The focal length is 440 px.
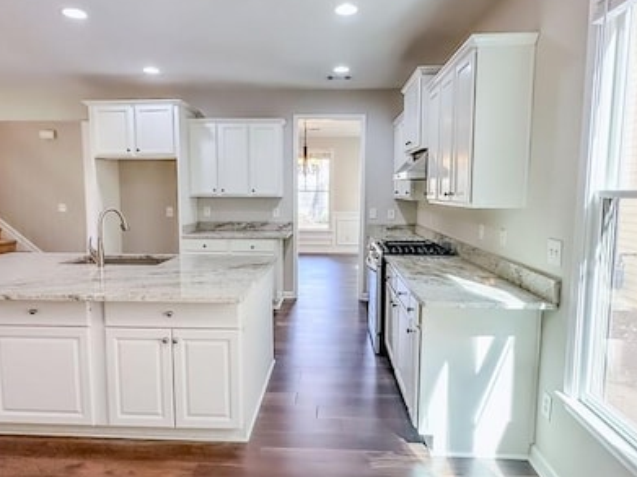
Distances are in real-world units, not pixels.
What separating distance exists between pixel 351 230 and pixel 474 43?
25.5ft

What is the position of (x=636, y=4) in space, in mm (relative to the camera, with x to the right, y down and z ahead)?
(1197, -885, 1664)

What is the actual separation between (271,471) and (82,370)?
1191 millimetres

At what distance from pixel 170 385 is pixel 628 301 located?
2241 mm

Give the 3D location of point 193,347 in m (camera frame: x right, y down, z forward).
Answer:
(-0.69, 0.60, 2.40)

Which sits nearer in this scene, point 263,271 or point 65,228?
point 263,271

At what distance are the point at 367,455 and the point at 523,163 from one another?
183 cm

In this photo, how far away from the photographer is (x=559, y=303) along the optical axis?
6.93ft

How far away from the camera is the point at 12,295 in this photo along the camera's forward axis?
2.28 metres

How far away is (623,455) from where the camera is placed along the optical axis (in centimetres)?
159

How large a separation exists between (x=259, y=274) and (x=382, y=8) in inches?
79.7

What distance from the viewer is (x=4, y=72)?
4.68 m

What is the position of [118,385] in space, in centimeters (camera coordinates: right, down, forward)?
(-113, 82, 245)

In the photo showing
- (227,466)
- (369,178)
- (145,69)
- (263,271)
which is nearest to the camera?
(227,466)

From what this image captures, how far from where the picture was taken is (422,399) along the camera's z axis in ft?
7.69

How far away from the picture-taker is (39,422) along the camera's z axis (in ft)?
8.22

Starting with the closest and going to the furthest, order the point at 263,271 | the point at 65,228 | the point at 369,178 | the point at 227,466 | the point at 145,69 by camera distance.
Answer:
the point at 227,466, the point at 263,271, the point at 145,69, the point at 369,178, the point at 65,228

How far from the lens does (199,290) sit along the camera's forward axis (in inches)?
93.2

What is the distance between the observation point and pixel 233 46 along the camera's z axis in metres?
3.82

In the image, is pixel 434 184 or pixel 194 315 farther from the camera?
pixel 434 184

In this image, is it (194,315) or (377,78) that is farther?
(377,78)

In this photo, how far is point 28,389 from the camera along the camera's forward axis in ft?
8.12

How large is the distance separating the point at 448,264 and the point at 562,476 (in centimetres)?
150
